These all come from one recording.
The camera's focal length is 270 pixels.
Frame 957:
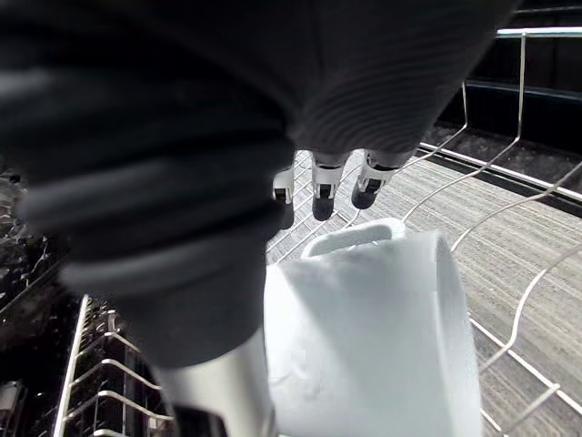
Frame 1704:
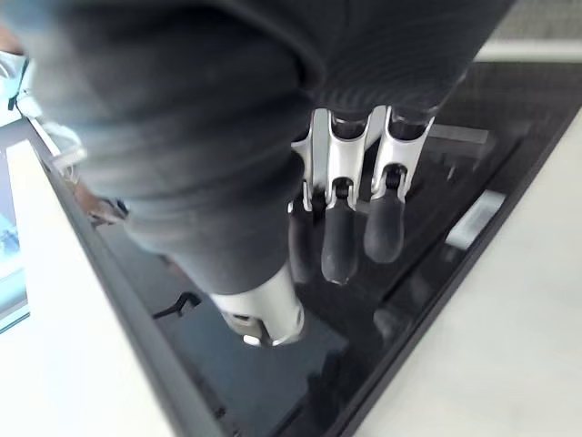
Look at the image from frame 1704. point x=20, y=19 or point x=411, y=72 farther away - Point x=411, y=72
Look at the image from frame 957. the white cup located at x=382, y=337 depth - 0.092 metres
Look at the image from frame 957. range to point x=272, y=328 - 0.104 metres
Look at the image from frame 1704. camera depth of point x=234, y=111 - 0.049 metres
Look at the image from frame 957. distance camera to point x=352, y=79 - 0.062 metres
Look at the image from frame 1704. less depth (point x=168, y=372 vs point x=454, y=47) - Point x=454, y=47
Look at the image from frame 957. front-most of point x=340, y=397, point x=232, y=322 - Point x=232, y=322
